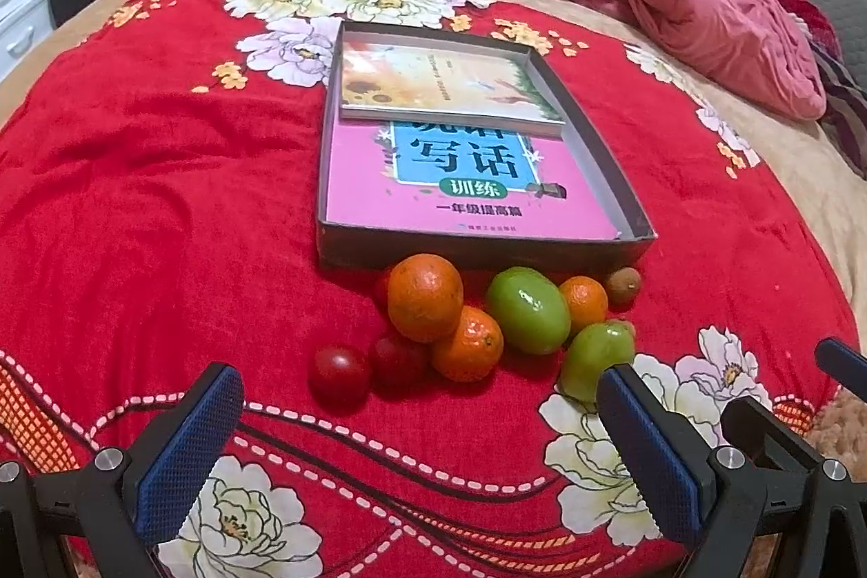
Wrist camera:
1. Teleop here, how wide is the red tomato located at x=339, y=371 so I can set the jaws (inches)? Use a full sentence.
For the red tomato located at x=339, y=371, the width is 1.2 inches.
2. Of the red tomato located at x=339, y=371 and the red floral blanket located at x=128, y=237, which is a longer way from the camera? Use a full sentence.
Comparing the red floral blanket located at x=128, y=237 and the red tomato located at x=339, y=371, the more distant object is the red floral blanket.
